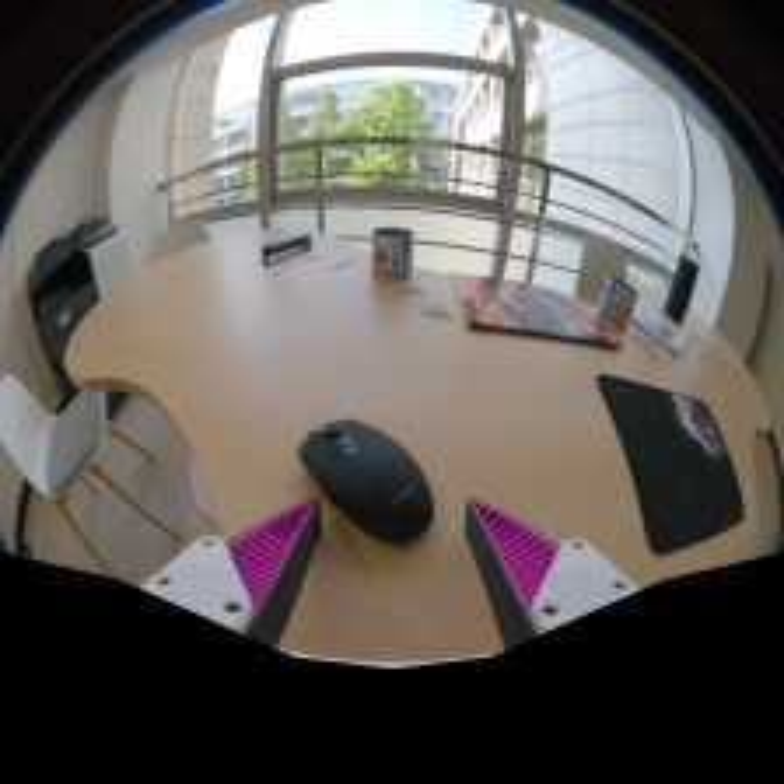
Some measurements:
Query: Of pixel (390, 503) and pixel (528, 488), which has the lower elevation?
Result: Pixel (528, 488) is lower.
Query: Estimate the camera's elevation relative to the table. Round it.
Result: The camera is at 20 centimeters.
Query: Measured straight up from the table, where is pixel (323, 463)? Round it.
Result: It's 3 centimeters up.
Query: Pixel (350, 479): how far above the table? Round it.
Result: Its height is 3 centimeters.
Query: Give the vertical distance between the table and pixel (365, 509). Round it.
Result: Its height is 3 centimeters.
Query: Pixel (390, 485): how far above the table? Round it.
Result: Its height is 4 centimeters.
